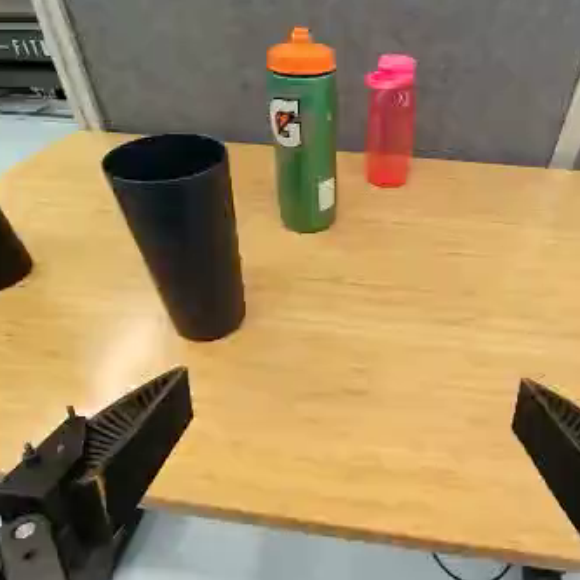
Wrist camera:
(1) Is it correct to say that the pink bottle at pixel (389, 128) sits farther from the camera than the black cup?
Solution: Yes
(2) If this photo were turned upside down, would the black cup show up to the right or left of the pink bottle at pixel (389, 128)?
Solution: Right
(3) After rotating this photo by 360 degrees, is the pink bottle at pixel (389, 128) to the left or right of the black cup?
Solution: Right
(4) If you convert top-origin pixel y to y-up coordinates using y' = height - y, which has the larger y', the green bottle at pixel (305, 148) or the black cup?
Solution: The green bottle
